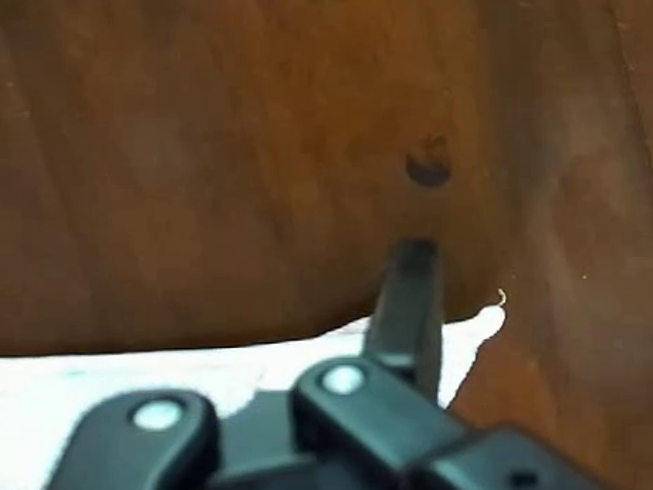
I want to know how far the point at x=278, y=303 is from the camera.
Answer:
approximately 444 millimeters
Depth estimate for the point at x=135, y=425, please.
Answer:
approximately 112 millimeters
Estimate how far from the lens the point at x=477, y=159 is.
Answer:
approximately 440 millimeters
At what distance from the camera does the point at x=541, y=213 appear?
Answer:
approximately 447 millimeters
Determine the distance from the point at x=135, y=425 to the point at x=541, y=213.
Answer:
approximately 355 millimeters
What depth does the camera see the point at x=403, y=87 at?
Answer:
approximately 431 millimeters
